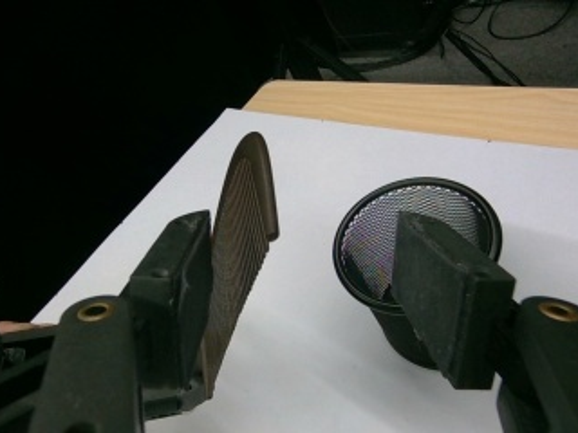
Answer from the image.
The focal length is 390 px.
Q1. I'm checking: the point at [492, 197] further than 0.2 m from the camera? Answer yes or no.
A1. Yes

Q2. which one closer to camera, the point at [396, 128] or the point at [286, 388]?
A2. The point at [286, 388]

Q3. What's the distance from my viewpoint to the point at [573, 365], in m?
A3. About 0.056 m

